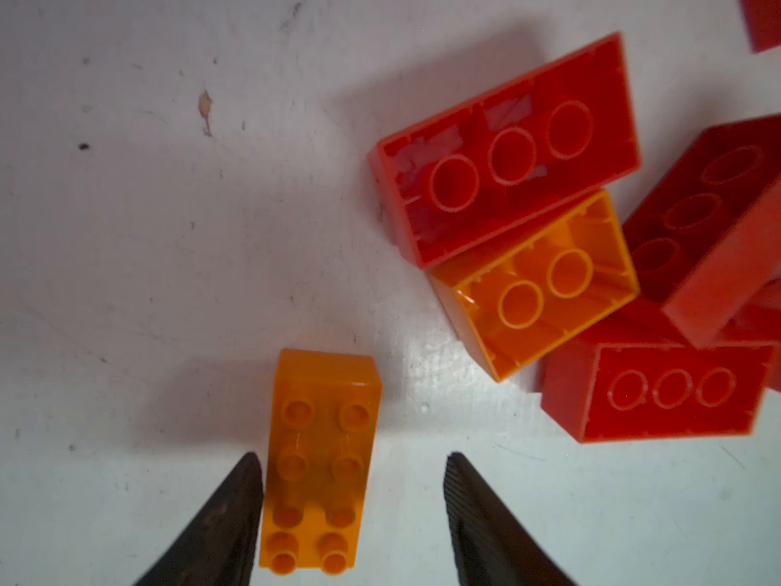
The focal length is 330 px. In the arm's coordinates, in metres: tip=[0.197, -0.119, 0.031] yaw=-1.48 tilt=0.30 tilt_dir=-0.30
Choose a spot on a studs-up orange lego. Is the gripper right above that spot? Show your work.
Studs-up orange lego: pixel (329, 387)
Where the gripper would land: (349, 468)
Error right in the image ~ -0.005 m
Error up in the image ~ 0.025 m
Image right, in the arm's axes = (cos(yaw), sin(yaw)) = (cos(-1.48), sin(-1.48)) = (0.091, -0.996)
Image up, in the arm's axes = (-sin(yaw), cos(yaw)) = (0.996, 0.091)
Move = error right * image right + error up * image up = -0.005 * (0.091, -0.996) + 0.025 * (0.996, 0.091) = (0.024, 0.007) m
Goal = tip + move = (0.197, -0.119) + (0.024, 0.007) = (0.221, -0.112) m
Length of the move = sqrt(0.024**2 + 0.007**2) = 0.025 m
Lined up (within 0.02 m)? 0.025 >= 0.02, so no
